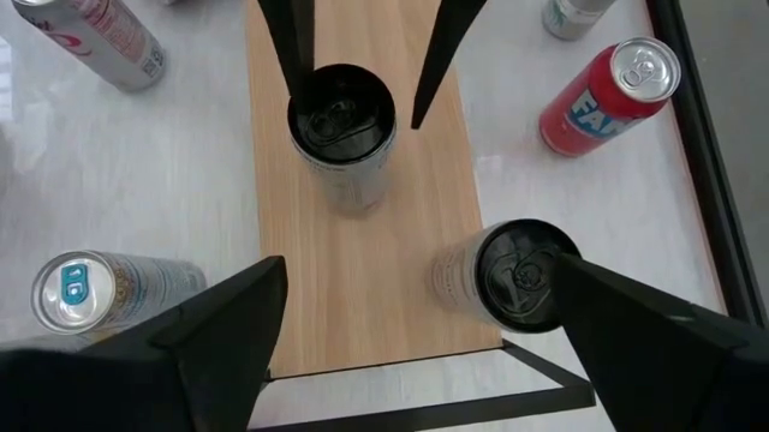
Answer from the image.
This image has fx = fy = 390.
Which direction, left or right from the camera's perspective, does the black lid located at (x=522, y=247) travel if someone pushes it directly away from the tall can located at (x=100, y=289)?
Options: right | left
=> right
Suppose a tracker confused the two and placed the tall can located at (x=100, y=289) at the black lid located at (x=522, y=247)'s location. In the image, is its error toward the left or right?
Options: left | right
=> right
